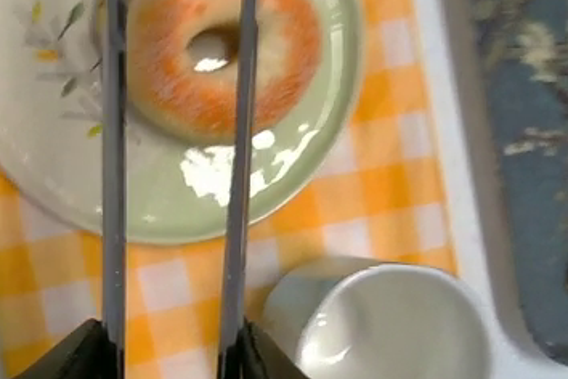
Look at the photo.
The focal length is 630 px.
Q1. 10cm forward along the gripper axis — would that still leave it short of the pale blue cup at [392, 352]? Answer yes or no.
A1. no

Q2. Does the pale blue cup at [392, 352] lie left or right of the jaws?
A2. right

